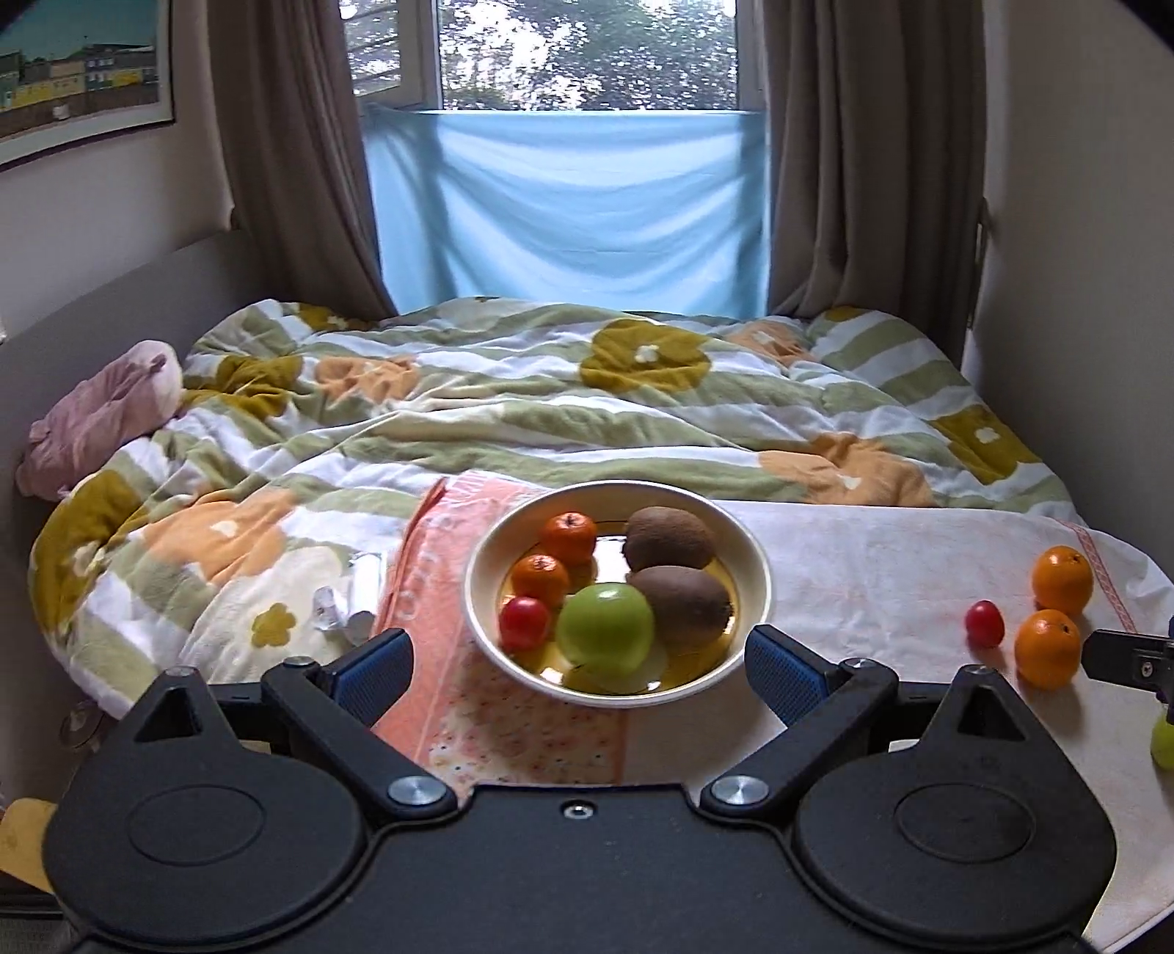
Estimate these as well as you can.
Please work out how wide the green fruit at <605, 627> is.
5.3 centimeters
Find the distance between the flowered quilt at <299, 455> and the camera.
90.2 centimeters
When you look at this picture and think about how far things are from the camera, which would you say is nearer, the blue cloth at <609, 210> or the green fruit at <605, 627>?
The green fruit
